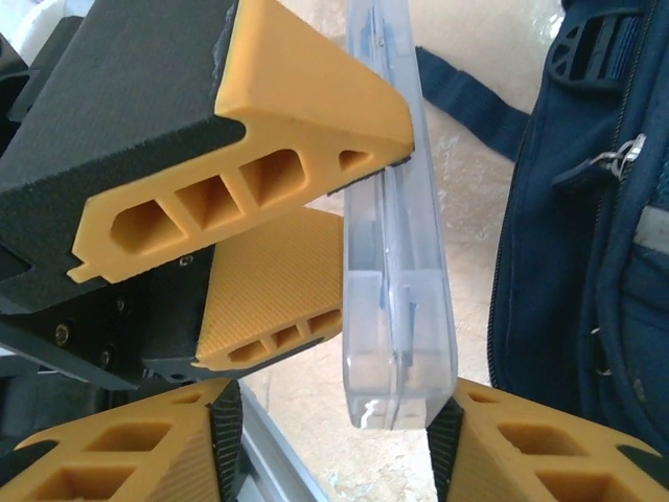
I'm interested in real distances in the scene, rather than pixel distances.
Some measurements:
Say how far point (x=329, y=453) is from point (x=569, y=85). 23 centimetres.
How far is point (x=590, y=385) from me, looking through this camera? 12 centimetres.
depth of point (x=329, y=453) relative to point (x=217, y=122), how much more 20 centimetres.
Based on this photo, what's the distance between point (x=553, y=82) and point (x=217, y=122)? 17 centimetres.
What distance is there between point (x=131, y=167) and point (x=29, y=287)? 3 centimetres.
What depth would a depth sensor at the camera report for point (x=553, y=82)? 17 centimetres.
